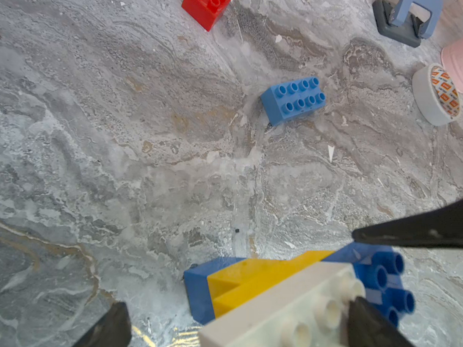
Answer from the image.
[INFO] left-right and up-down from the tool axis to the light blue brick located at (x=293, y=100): right: 2.1 inches, up: 1.1 inches
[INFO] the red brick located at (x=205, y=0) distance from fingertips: 9.0 inches
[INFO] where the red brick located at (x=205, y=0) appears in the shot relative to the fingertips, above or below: above
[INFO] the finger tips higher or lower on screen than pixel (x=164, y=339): higher
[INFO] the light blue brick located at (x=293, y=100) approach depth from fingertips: 7.2 inches
